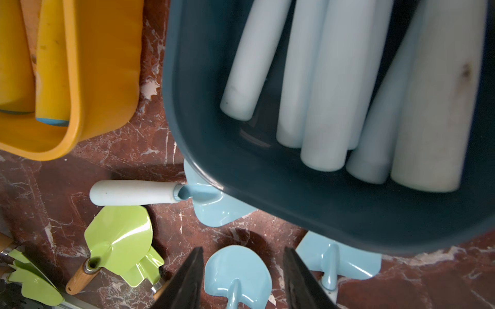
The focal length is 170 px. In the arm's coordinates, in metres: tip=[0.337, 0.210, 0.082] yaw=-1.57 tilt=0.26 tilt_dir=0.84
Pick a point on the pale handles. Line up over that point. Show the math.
Pale handles: pixel (321, 93)
Where the gripper would land: (259, 187)
Offset right in the picture ≈ 0.038 m
Offset up in the picture ≈ 0.079 m
Picture right, in the arm's axes = (cos(yaw), sin(yaw)) = (cos(-1.57), sin(-1.57)) = (0.001, -1.000)
Picture up, in the arm's axes = (-sin(yaw), cos(yaw)) = (1.000, 0.001)
Move = offset right * picture right + offset up * picture up = 0.038 * (0.001, -1.000) + 0.079 * (1.000, 0.001) = (0.079, -0.038) m
Goal = tip + move = (0.337, 0.210) + (0.079, -0.038) = (0.416, 0.172) m
Distance to move = sqrt(0.079^2 + (-0.038)^2) = 0.088 m
Lined up already (within 0.02 m)? 0.088 >= 0.02, so no
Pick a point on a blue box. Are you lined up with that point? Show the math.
Blue box: pixel (241, 174)
Where the gripper would land: (259, 187)
Offset right in the picture ≈ -0.006 m
Offset up in the picture ≈ 0.034 m
Picture right, in the arm's axes = (cos(yaw), sin(yaw)) = (cos(-1.57), sin(-1.57)) = (0.001, -1.000)
Picture up, in the arm's axes = (-sin(yaw), cos(yaw)) = (1.000, 0.001)
Move = offset right * picture right + offset up * picture up = -0.006 * (0.001, -1.000) + 0.034 * (1.000, 0.001) = (0.034, 0.006) m
Goal = tip + move = (0.337, 0.210) + (0.034, 0.006) = (0.371, 0.216) m
Distance to move = sqrt(0.034^2 + 0.006^2) = 0.035 m
Lined up (within 0.02 m)? 0.035 >= 0.02, so no
